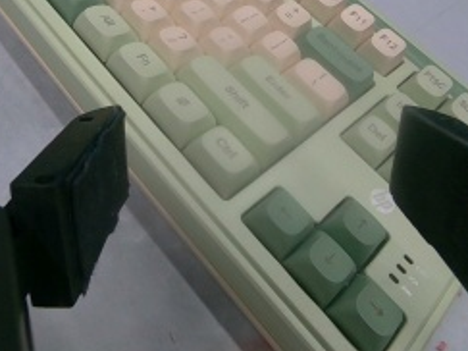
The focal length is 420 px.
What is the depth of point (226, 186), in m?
0.139
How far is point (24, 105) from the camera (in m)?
0.163
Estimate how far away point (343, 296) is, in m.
0.127
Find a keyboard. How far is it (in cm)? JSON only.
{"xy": [189, 27], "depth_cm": 17.7}
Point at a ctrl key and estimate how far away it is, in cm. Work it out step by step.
Location: (222, 161)
Endpoints: (203, 136), (244, 185)
Size in the image = √((244 − 203)² + (185 − 136)²) = 64 px
Physical size ≈ 2.1 cm
Depth = focal length × physical size ÷ size in the image = 420 × 2.1 ÷ 64 = 13.8 cm
